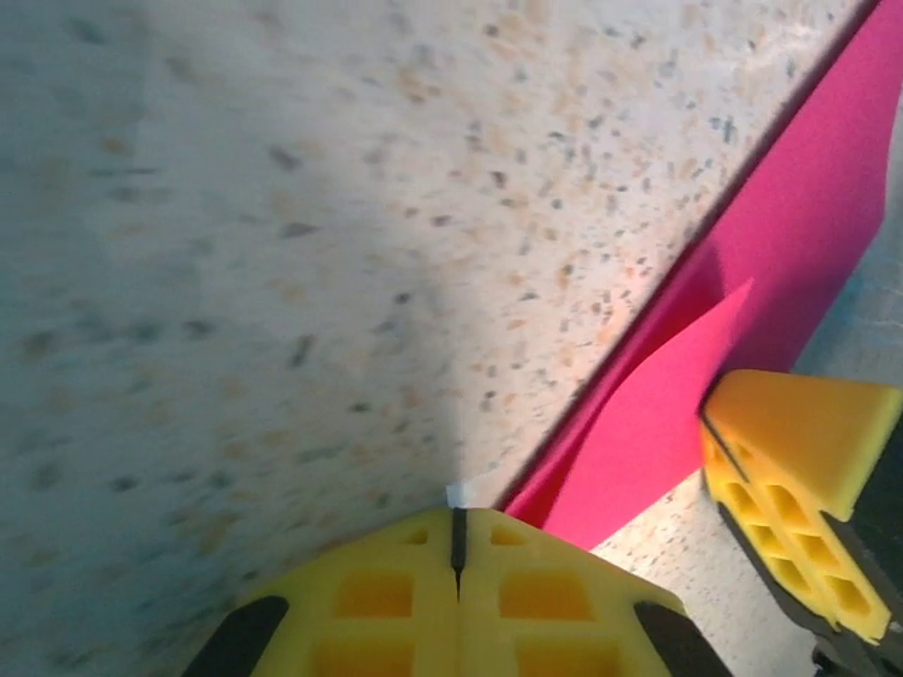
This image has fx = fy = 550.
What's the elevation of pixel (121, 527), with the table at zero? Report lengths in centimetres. 0.0
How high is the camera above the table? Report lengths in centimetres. 5.8
